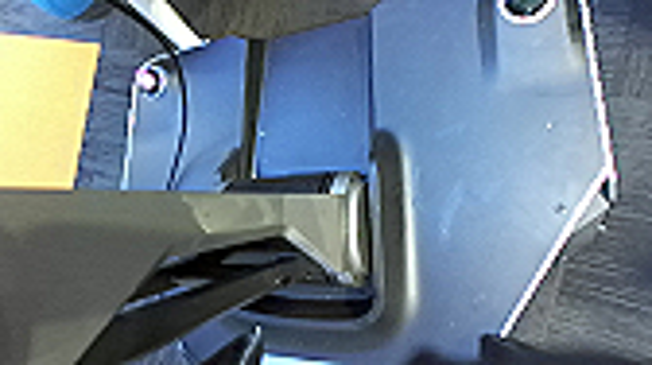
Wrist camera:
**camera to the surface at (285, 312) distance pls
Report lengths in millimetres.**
427 millimetres.

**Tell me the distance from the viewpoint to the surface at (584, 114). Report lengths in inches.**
13.9 inches.

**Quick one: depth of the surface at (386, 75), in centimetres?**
43.9 centimetres.

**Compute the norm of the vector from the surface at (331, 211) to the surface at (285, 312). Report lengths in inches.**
7.2 inches.

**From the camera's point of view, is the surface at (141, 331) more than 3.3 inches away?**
Yes.

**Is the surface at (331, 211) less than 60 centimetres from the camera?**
Yes.

